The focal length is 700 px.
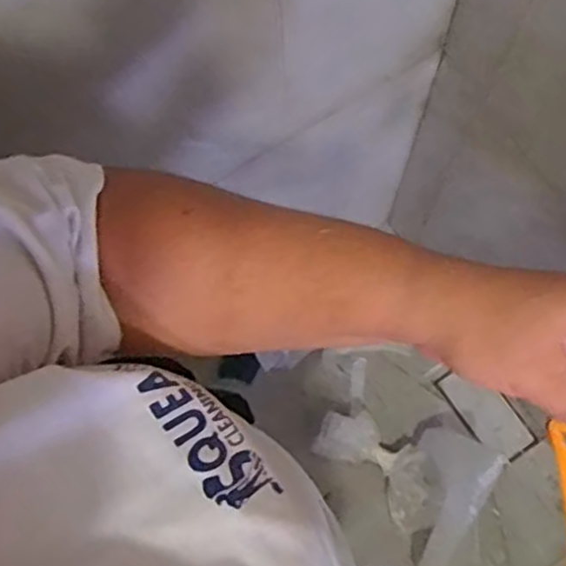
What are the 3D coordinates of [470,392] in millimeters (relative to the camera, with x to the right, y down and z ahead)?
(338, 197, 1235)

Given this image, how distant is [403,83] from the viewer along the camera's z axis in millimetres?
810

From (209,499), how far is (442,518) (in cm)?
87.3

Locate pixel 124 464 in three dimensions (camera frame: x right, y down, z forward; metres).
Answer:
(-0.057, 0.066, 0.256)

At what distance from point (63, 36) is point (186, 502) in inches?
12.68

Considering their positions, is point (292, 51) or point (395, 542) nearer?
point (292, 51)

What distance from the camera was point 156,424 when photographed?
27.1cm

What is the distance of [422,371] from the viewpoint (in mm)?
1247

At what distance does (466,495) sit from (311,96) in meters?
0.648

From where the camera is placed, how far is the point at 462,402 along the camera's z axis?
123.1cm

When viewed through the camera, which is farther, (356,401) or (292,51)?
(356,401)

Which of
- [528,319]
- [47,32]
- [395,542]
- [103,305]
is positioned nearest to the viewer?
[528,319]

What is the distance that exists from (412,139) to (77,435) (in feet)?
2.523

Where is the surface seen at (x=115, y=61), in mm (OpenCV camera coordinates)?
(-119, -158, 504)

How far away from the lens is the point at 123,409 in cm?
26.3

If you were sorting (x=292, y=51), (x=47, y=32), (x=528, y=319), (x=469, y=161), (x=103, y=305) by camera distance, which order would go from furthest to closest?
(x=469, y=161), (x=292, y=51), (x=47, y=32), (x=103, y=305), (x=528, y=319)

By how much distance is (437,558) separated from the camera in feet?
3.536

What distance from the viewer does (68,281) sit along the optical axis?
300mm

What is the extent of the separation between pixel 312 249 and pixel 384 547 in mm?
990

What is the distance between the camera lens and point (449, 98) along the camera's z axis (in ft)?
2.784

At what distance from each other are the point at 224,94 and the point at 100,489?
0.443 meters

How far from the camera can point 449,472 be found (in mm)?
1118

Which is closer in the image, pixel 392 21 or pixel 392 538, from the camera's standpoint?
pixel 392 21
